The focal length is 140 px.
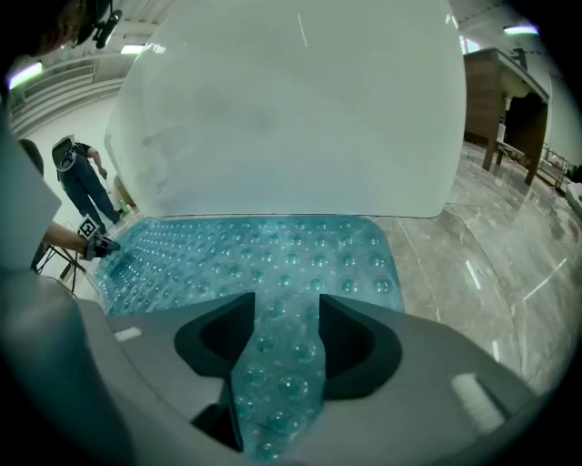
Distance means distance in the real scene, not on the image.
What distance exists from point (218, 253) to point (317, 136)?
33.7 cm

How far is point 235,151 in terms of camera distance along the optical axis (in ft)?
0.997

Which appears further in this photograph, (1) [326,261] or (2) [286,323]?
(1) [326,261]

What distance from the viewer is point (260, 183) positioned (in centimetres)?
34.4

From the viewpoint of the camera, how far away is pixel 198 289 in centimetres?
23.3

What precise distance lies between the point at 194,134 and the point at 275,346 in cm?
50.7

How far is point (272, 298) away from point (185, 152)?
18.46 inches

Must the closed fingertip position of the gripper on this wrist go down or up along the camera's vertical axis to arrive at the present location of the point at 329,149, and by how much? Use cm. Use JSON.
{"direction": "up", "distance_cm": 21.1}

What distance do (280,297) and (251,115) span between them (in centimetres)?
36.1

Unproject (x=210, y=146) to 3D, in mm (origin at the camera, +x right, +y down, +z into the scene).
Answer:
(-207, -219, 308)

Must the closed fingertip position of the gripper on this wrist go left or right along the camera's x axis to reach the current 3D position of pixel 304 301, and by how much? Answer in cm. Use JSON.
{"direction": "right", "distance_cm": 3.2}

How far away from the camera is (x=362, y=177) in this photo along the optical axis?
26.4cm

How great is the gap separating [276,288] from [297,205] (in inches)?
8.44

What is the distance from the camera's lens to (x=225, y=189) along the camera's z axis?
1.271ft

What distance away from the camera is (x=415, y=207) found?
0.257m

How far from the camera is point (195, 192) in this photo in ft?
1.403

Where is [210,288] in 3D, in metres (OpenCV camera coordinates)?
(-0.149, 0.118, 0.232)

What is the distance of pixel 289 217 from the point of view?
0.363 m

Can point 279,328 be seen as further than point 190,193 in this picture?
No

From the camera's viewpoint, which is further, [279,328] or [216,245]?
[216,245]

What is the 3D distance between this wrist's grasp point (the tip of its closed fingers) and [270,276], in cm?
13.9

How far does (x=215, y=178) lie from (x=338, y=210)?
14.26 inches

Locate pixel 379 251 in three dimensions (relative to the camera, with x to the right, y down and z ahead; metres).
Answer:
(0.171, 0.044, 0.228)

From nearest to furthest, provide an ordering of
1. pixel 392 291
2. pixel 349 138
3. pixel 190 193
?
pixel 392 291, pixel 349 138, pixel 190 193

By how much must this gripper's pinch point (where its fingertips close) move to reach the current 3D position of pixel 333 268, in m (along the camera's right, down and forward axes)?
(0.085, 0.018, 0.119)

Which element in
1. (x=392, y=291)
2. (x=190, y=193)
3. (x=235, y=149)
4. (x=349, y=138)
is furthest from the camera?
(x=190, y=193)

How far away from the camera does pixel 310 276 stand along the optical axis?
0.739ft
